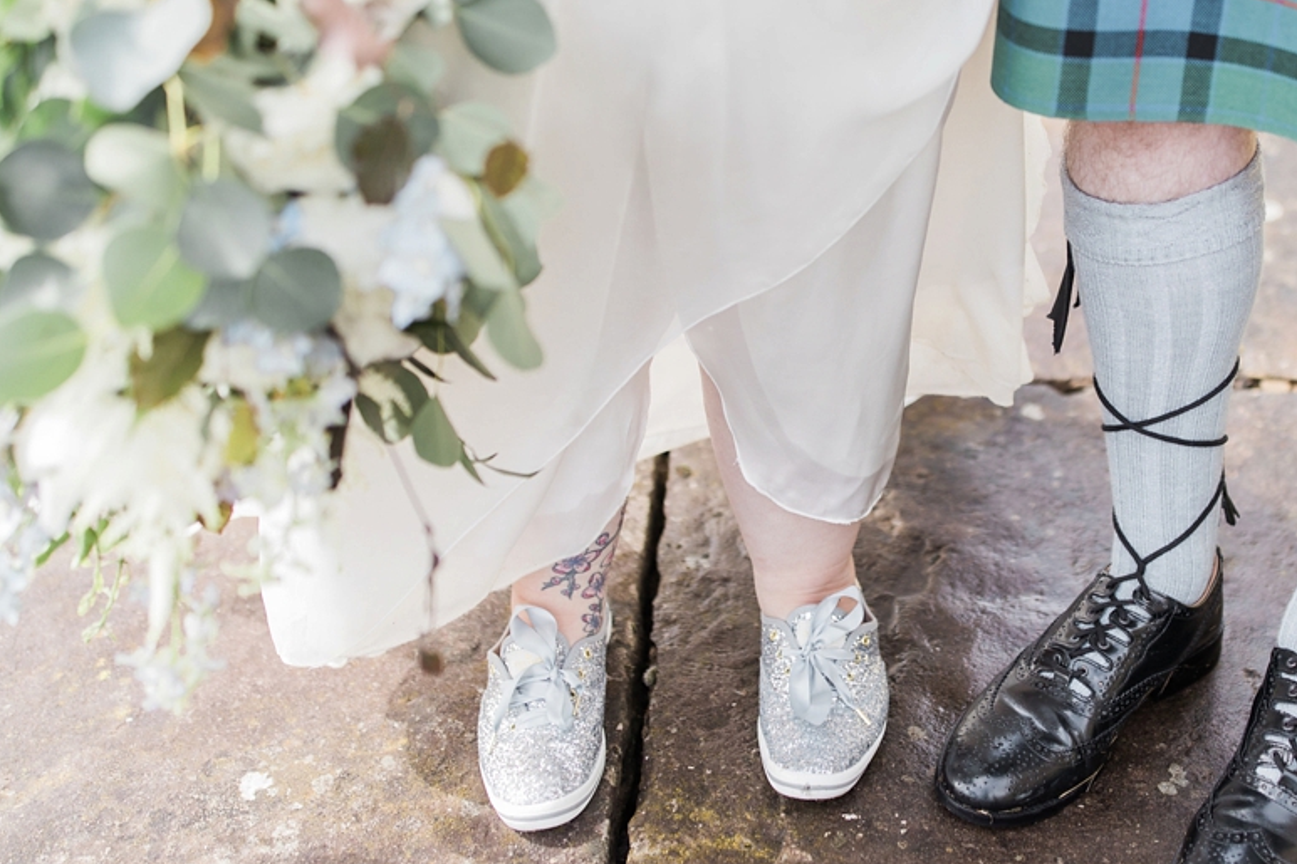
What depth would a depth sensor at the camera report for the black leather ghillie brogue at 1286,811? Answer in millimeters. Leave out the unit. 1168
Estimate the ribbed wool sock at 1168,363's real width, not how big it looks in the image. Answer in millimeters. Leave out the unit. 99
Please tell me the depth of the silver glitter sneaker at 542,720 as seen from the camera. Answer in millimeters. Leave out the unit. 1227
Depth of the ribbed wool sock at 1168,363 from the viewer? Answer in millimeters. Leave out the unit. 1187
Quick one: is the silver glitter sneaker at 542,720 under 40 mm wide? No
